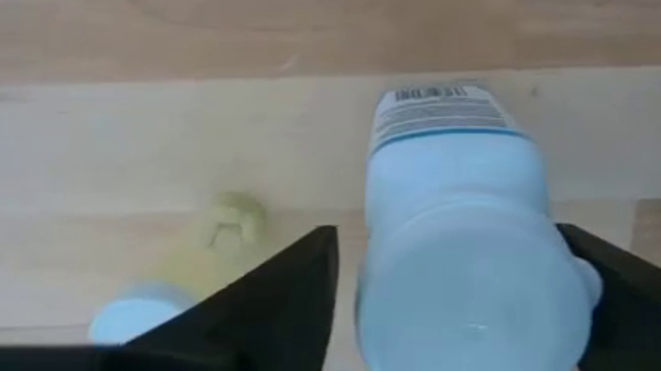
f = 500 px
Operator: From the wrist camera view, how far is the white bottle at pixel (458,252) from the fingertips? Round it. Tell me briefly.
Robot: From the end effector fingertips to the white bottle at pixel (458,252) it is 0.04 metres.
